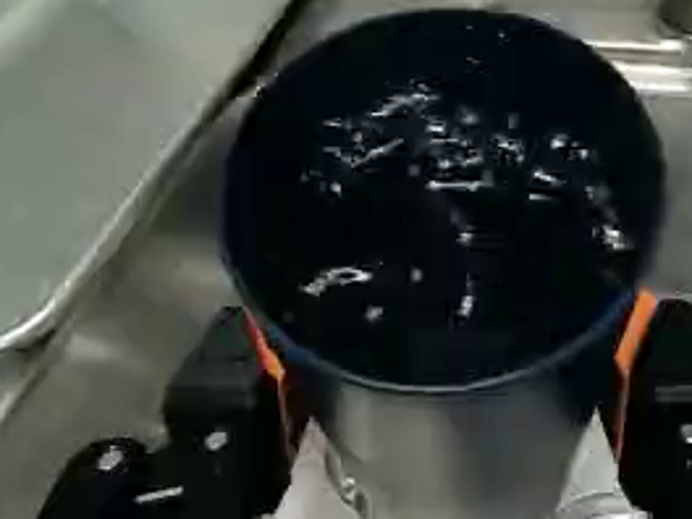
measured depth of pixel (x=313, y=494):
44.6 cm
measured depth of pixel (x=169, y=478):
13.2 cm
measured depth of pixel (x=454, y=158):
14.8 cm
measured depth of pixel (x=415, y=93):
13.8 cm
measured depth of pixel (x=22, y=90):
40.9 cm
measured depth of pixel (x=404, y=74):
13.5 cm
